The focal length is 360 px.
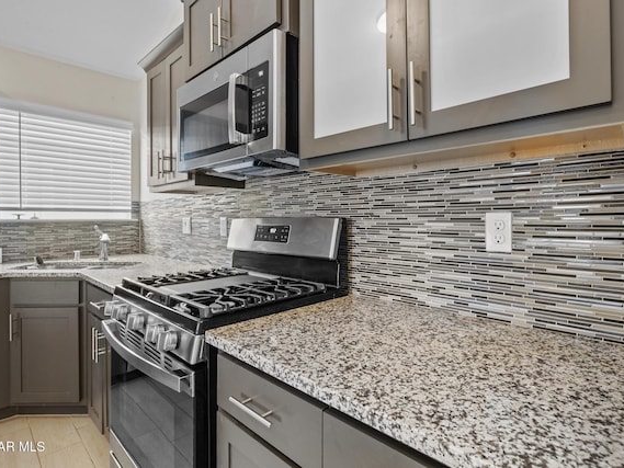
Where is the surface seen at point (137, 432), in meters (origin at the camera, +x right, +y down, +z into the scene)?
(-0.68, 0.78, 1.41)

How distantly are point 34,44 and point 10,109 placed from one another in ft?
1.65

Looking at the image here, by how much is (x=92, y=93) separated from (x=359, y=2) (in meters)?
2.89

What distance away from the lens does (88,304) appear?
85.8 inches

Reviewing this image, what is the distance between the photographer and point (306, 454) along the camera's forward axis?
0.73m

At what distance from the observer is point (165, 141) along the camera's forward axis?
220 cm

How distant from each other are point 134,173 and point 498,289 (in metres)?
3.23

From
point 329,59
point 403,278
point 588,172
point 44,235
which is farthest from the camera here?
point 44,235

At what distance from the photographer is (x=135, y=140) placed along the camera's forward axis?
3327 mm

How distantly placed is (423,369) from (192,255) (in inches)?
84.0

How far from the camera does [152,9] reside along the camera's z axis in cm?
227

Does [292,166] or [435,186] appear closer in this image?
[435,186]

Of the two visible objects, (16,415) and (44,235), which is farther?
(44,235)

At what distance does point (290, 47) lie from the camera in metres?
1.31

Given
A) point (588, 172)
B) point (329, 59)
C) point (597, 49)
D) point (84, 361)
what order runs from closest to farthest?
point (597, 49) < point (588, 172) < point (329, 59) < point (84, 361)

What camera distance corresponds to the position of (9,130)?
266cm

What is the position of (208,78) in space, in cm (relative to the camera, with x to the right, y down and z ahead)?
(-47, -71, 163)

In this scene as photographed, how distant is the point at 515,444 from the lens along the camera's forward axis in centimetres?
50

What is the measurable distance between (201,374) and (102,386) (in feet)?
4.40

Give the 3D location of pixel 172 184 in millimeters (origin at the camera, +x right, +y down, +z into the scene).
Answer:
(-820, -291, 2121)

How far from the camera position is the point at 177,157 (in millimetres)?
1988

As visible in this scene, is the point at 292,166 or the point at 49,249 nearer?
the point at 292,166

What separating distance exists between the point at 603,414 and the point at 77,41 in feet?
11.2
